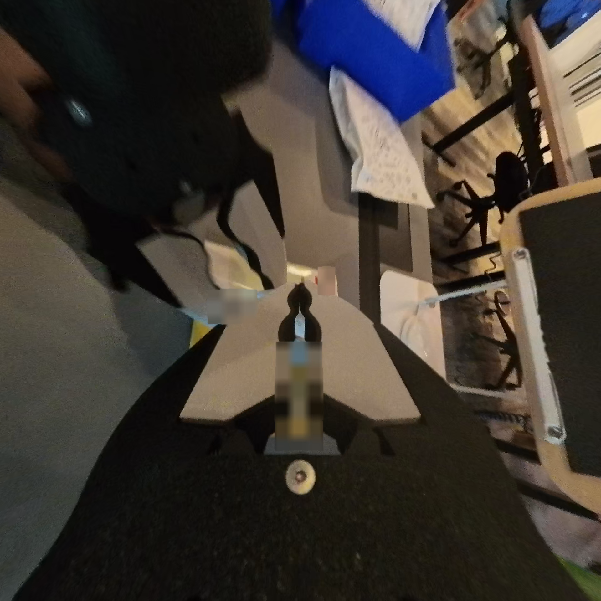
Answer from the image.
Query: How far from the camera would you say pixel column 322, row 180 is? (in cm) Leave out the unit.
Result: 38.2
Query: How far from the camera would you say the white bag at column 383, row 146 is? (in cm) Leave out the unit.
Result: 44.1
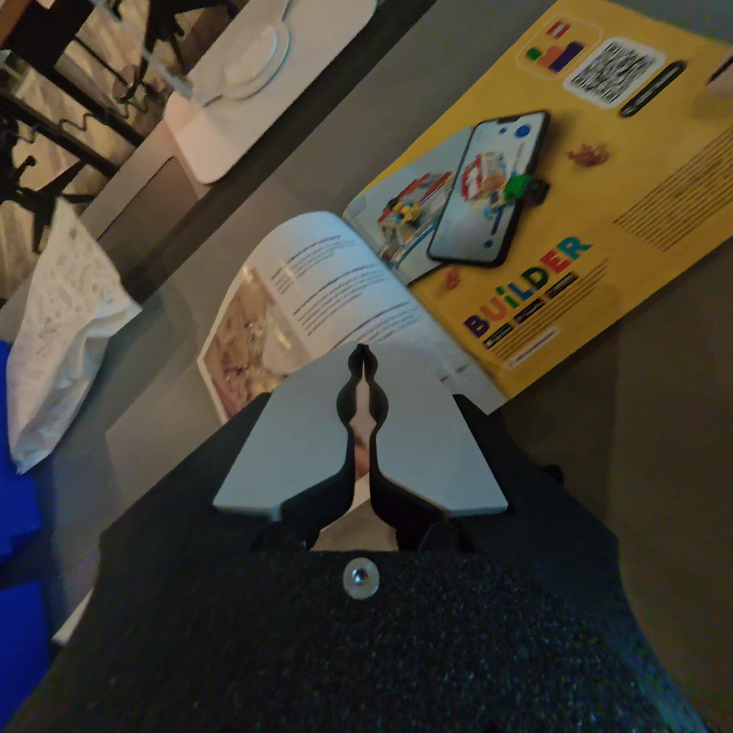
Query: How far from the camera would you say pixel column 597, row 132 is? (in cm) Leave out the unit.
Result: 17.6
Query: How far from the camera would you say the instruction booklet at column 587, row 238 is? (in cm) Leave out the unit.
Result: 16.8
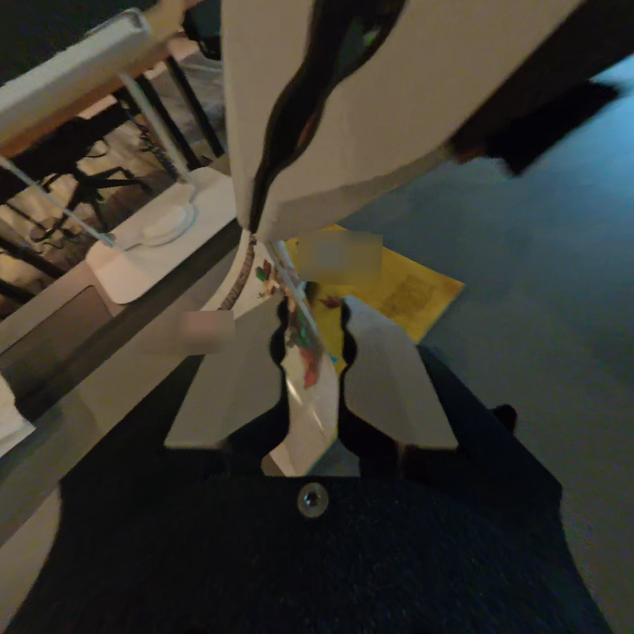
Query: How far from the camera would you say the yellow inner page at column 405, row 291 is? (in cm) Leave out the unit.
Result: 23.0
Query: How far from the camera would you say the grey table at column 514, row 308 is? (in cm) Leave out the unit.
Result: 20.3
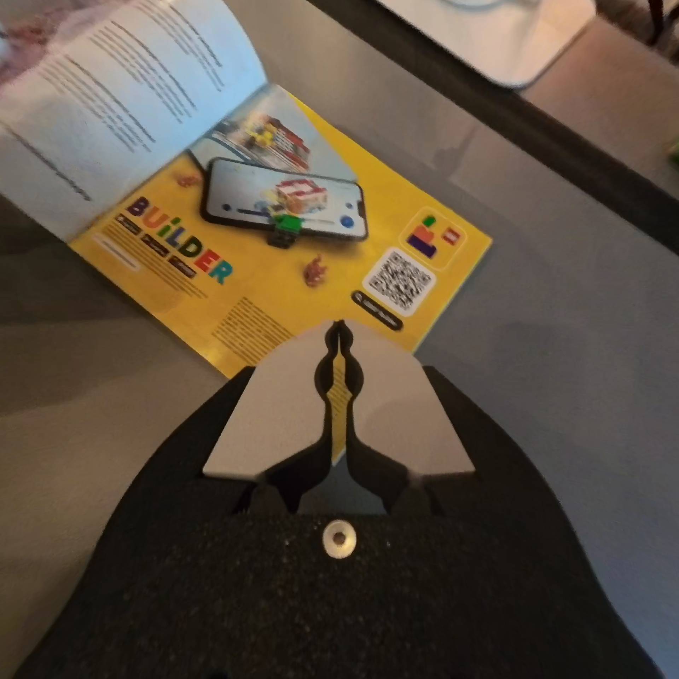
Query: How far from the camera would you say pixel column 502, row 351 is? (in cm) Leave out the unit.
Result: 17.6
Query: How far from the camera would you say the grey table at column 551, row 330 is? (in cm) Leave out the unit.
Result: 18.3
